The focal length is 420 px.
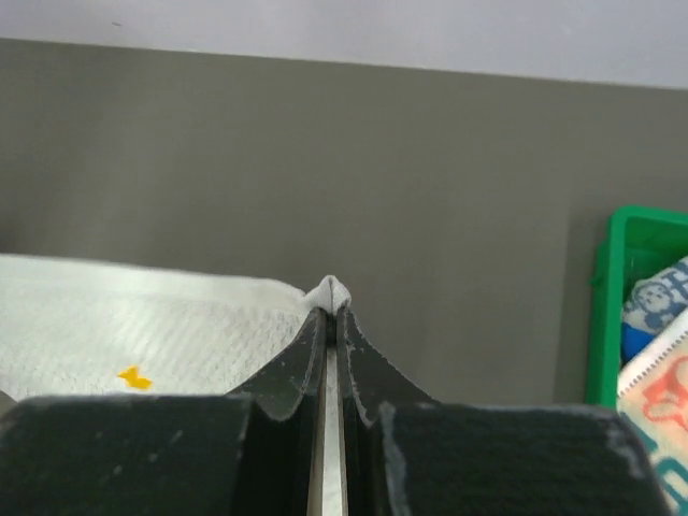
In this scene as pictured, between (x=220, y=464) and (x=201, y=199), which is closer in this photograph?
(x=220, y=464)

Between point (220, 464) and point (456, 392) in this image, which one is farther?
point (456, 392)

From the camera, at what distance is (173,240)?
47.2cm

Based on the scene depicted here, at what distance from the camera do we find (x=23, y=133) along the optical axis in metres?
0.54

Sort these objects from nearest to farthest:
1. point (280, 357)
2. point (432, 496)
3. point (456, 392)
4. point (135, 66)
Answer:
point (432, 496) → point (280, 357) → point (456, 392) → point (135, 66)

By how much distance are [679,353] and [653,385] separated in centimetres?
3.4

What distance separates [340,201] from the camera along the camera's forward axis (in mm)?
469

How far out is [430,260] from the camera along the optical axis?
1.436 ft

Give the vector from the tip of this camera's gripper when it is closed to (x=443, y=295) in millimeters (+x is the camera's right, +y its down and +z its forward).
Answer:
(104, 14, 276)

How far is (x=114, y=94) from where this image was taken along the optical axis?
21.61 inches

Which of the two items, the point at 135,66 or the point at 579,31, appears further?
the point at 135,66

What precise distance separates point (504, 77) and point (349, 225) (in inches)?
10.37

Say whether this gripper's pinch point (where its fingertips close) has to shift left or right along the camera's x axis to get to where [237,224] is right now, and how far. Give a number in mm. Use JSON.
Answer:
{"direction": "left", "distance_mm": 116}

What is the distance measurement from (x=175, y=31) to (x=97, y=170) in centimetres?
20.3

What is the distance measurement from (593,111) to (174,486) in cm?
56.9

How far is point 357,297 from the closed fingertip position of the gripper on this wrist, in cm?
28.5

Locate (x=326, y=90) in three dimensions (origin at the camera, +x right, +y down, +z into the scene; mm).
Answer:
(-22, -211, 518)

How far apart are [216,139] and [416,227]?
26.5 centimetres

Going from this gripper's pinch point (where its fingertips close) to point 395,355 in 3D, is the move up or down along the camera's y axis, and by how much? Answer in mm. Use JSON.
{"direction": "down", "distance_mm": 71}

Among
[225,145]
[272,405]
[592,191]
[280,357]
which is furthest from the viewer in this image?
[225,145]

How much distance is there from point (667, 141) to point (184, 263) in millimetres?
547

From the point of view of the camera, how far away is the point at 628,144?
459 millimetres

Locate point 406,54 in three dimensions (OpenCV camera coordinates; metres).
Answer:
(0.076, -0.249, 0.503)

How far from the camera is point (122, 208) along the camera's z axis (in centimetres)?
49.2

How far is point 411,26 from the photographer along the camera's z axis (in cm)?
46.4

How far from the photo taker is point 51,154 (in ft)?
1.73

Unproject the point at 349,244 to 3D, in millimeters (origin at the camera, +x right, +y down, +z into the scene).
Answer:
(6, -18, 451)
